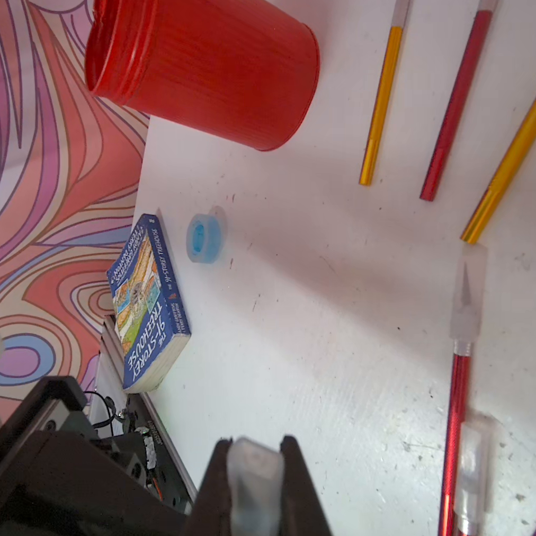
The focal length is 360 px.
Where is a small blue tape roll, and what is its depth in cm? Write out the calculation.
Position in the image: (203, 236)
Edges: (204, 214), (204, 262)
Span in pixels = 262 − 214 = 48 px
Actual span ≈ 4.9 cm
Distance = focal length × actual span ÷ span in pixels = 360 × 4.9 ÷ 48 = 36.8 cm
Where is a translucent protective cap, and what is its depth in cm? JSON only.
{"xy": [255, 482], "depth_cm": 7.5}
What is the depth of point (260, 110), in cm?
27.7
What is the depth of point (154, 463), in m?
0.446
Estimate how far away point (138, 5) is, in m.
0.204
